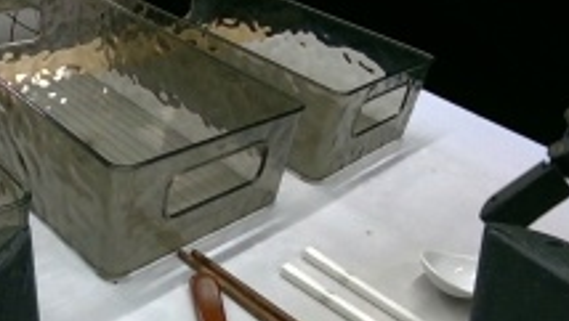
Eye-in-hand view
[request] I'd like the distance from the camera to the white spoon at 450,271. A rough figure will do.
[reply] I'd say 39 centimetres.
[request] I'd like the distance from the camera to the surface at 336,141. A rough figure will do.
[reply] I'd say 44 centimetres.
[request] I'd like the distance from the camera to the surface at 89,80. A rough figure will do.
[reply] I'd say 51 centimetres.
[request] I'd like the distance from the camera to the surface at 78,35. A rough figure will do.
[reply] I'd say 51 centimetres.
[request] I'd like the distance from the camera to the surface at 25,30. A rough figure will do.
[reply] I'd say 48 centimetres.
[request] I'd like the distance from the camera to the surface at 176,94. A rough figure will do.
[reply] I'd say 46 centimetres.
